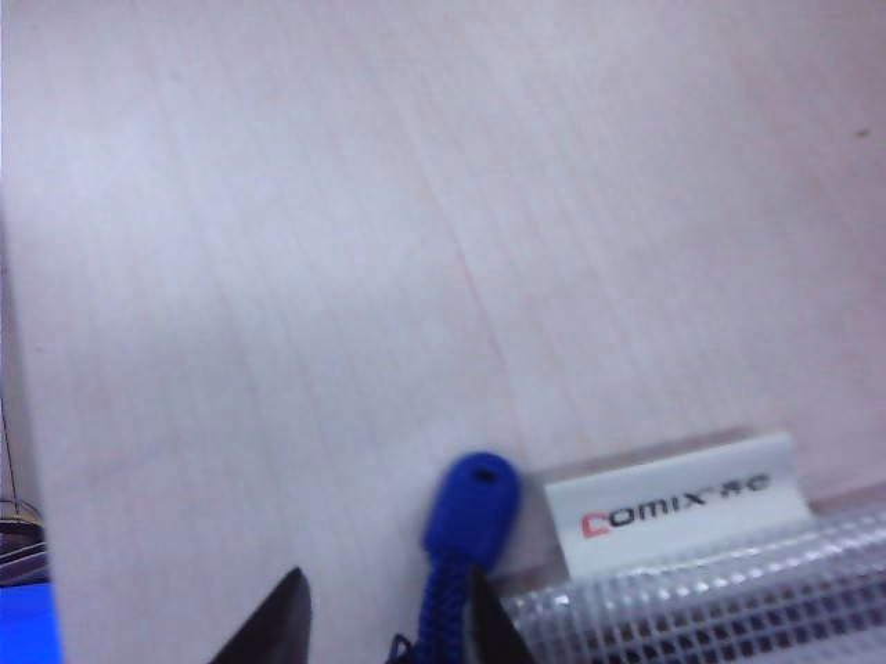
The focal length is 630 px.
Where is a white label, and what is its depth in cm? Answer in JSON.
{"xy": [679, 505], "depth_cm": 11.4}
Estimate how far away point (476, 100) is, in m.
0.142
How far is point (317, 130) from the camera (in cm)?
15.0
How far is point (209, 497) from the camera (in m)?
0.136
